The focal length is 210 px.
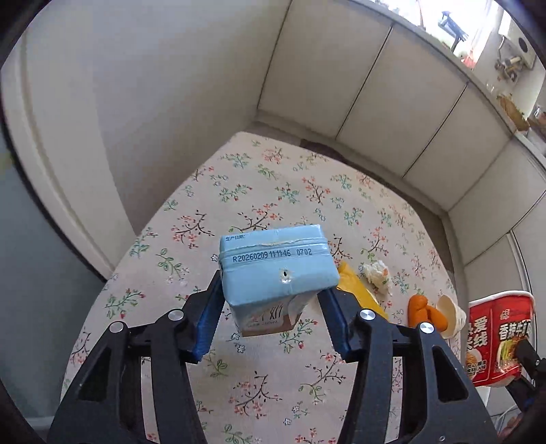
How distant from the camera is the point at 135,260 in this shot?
20.8 cm

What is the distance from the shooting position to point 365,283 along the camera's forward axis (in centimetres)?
28.2

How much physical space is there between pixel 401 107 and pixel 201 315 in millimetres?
974

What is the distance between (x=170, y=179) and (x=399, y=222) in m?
0.555

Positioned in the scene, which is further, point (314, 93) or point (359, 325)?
point (314, 93)

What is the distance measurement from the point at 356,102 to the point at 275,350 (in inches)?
35.82

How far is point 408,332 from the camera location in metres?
0.067

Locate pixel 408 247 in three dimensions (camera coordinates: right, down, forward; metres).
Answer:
(0.267, 0.048, 0.352)

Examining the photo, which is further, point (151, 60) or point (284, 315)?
point (151, 60)

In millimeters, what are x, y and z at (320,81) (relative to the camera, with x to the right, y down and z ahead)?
(199, -590, 716)

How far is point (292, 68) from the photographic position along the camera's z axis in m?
0.704

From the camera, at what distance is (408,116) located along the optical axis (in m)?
0.679

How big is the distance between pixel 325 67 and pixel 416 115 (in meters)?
0.440

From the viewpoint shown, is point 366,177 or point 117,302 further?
point 366,177

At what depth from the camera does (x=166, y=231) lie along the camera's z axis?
24.4cm

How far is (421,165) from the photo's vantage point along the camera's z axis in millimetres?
815

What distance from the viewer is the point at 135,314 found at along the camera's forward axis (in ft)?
0.573
